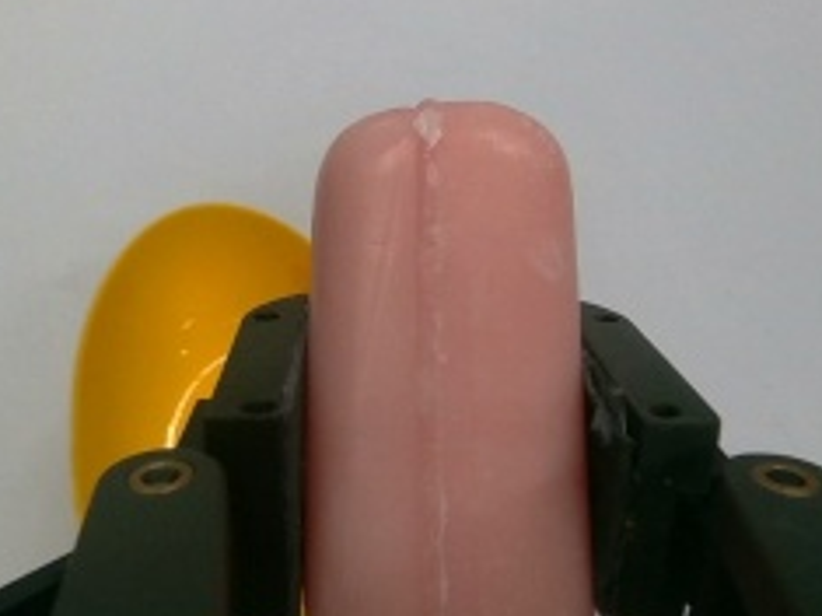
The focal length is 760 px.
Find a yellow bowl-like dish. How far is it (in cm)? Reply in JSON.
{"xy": [162, 355], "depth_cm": 18.3}
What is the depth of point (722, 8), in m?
0.290
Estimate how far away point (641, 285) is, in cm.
23.9
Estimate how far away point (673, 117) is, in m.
0.267
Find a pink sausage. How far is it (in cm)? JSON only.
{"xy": [449, 467], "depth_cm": 7.2}
